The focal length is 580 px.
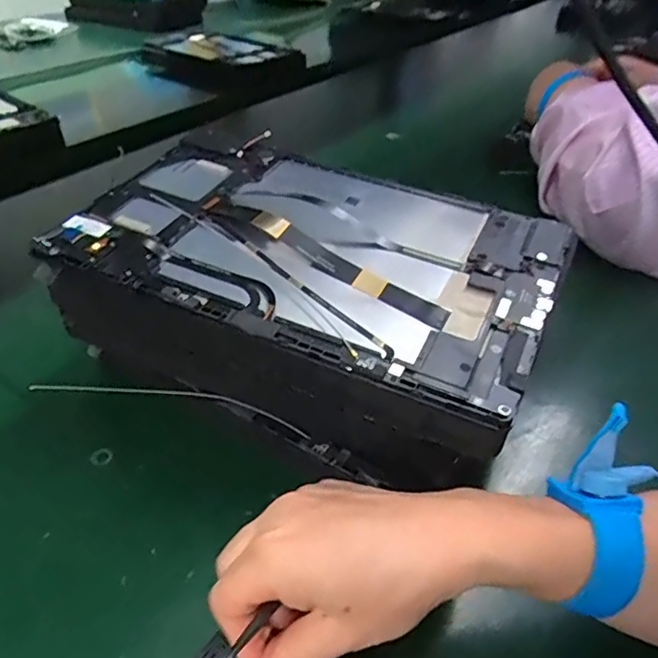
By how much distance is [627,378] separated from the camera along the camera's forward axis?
0.521 metres

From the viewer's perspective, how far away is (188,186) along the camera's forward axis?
33.4cm

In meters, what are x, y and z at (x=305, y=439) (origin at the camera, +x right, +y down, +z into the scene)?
(-0.012, 0.058, 0.300)

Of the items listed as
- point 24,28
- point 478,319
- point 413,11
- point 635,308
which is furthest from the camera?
point 413,11

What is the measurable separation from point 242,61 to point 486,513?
907 mm

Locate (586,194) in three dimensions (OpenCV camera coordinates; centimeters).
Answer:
(20.6, -10.8, 46.5)

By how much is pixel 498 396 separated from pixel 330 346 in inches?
2.79

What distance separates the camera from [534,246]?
0.969ft

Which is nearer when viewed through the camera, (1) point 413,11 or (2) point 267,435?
(2) point 267,435

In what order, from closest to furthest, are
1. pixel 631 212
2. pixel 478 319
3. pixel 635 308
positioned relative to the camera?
pixel 478 319
pixel 631 212
pixel 635 308

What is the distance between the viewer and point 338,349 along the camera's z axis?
0.243 metres

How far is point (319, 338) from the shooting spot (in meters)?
0.246

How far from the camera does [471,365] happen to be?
23.8 centimetres

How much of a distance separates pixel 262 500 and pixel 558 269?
188 millimetres

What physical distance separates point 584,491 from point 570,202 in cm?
35.0

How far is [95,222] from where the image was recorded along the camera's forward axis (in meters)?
0.301

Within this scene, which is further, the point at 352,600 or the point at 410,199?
the point at 410,199

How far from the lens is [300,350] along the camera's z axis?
243mm

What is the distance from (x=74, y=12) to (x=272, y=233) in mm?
1210

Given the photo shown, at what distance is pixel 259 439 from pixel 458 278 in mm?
132

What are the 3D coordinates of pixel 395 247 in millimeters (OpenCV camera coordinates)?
(35, -42, 299)

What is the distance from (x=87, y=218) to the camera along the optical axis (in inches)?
11.86

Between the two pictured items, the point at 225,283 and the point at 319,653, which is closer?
the point at 319,653
